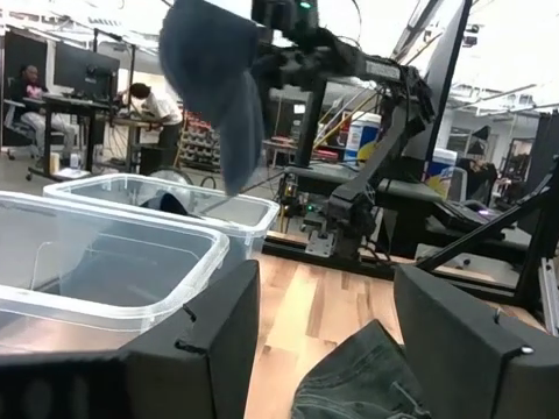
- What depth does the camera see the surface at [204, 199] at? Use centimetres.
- ~56.3 cm
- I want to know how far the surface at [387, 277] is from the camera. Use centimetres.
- ~68.6 cm
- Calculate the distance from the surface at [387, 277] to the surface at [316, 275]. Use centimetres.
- ~13.8 cm
